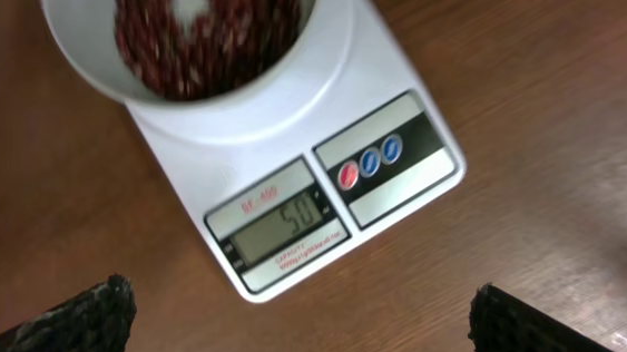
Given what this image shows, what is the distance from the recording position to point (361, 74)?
0.210 metres

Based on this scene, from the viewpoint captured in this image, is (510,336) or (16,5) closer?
(510,336)

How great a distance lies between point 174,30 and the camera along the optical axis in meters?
0.187

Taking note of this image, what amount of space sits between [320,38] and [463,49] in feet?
0.330

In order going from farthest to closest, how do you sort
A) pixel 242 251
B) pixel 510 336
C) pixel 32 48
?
1. pixel 32 48
2. pixel 242 251
3. pixel 510 336

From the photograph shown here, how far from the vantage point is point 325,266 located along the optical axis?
22.5 centimetres

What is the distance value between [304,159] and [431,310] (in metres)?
0.121

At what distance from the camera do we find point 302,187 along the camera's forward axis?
208 mm

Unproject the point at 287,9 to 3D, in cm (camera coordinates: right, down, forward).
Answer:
(-1.3, -8.6, 18.6)

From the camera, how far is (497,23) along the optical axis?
0.763 ft

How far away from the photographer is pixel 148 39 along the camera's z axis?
184 millimetres

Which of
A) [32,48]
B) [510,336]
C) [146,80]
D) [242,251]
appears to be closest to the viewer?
[510,336]

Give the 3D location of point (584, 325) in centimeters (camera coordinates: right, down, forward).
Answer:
(16.5, 9.1, 22.0)

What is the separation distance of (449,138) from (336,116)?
6.7 centimetres

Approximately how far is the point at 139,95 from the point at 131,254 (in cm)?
11.4

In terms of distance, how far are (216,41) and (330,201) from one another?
0.106 m

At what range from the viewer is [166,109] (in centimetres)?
15.0

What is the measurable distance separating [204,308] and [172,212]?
0.209 feet

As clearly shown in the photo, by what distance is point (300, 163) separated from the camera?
0.208 m

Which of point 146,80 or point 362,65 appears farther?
point 362,65

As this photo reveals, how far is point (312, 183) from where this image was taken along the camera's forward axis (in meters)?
0.209

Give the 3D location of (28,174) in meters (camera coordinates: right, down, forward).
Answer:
(-0.187, -0.001, 0.233)
